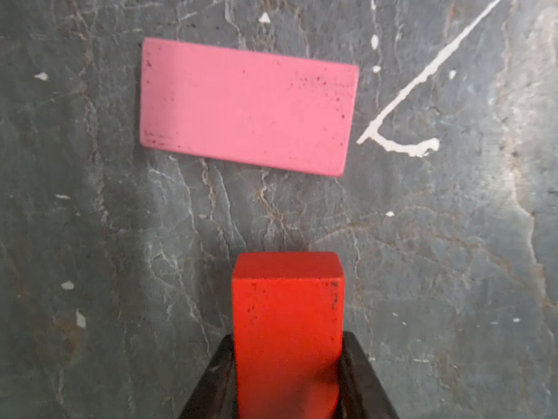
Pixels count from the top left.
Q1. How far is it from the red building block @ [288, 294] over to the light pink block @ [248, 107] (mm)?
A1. 48 millimetres

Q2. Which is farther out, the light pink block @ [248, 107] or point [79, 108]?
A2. Point [79, 108]

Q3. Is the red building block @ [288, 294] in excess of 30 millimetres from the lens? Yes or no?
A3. Yes

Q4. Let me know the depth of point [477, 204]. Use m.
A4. 0.091 metres

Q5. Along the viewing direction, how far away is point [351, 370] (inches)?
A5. 2.9 inches

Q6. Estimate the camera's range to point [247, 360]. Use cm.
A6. 8.0 centimetres

